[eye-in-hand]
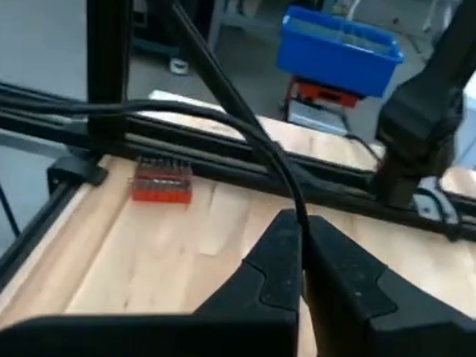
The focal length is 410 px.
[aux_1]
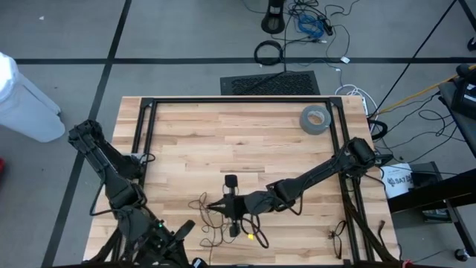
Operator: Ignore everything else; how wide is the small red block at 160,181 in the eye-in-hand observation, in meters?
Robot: 0.063 m.
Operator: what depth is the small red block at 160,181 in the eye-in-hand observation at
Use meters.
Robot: 0.445 m.
